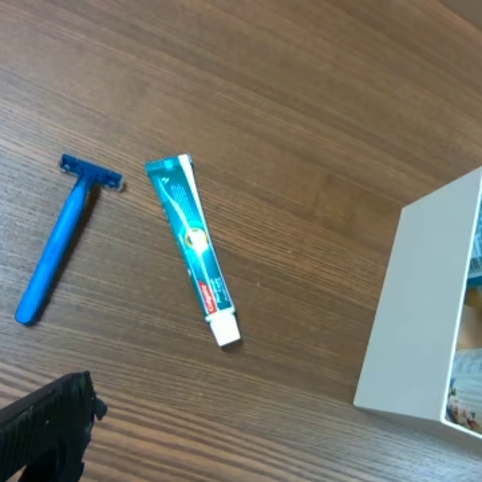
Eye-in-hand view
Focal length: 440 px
As the camera sees it, are both 'the gripper isn't left of the teal laminate toothpaste tube' and 'the teal laminate toothpaste tube isn't right of the gripper' true?
Yes
Do you disagree or agree: the gripper isn't to the right of the teal laminate toothpaste tube in the wrist camera image.
Disagree
